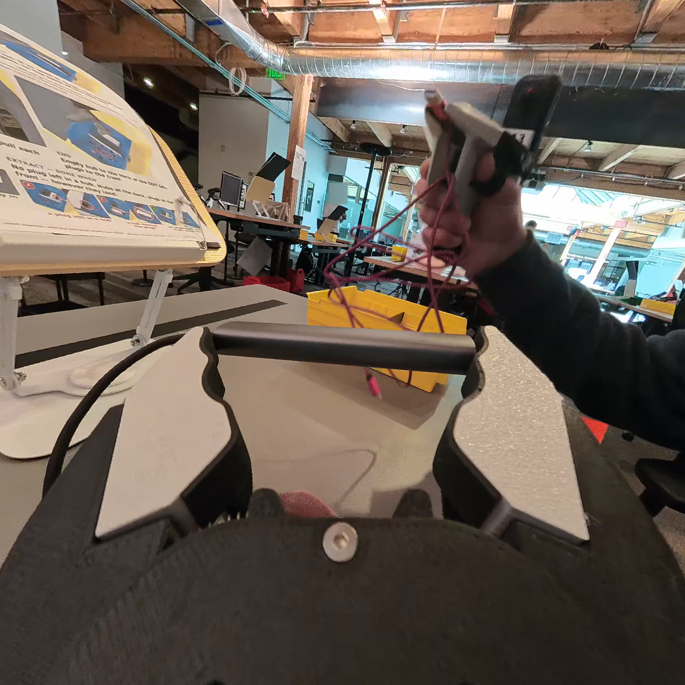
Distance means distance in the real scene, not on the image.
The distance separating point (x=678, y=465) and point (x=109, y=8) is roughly 763.0 cm.
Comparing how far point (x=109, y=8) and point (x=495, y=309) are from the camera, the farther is point (x=109, y=8).
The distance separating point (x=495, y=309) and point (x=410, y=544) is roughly 40.4 cm.
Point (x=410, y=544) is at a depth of 4.9 cm.
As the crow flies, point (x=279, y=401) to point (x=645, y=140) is 491.1 cm.
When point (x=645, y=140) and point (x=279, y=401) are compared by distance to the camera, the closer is point (x=279, y=401).
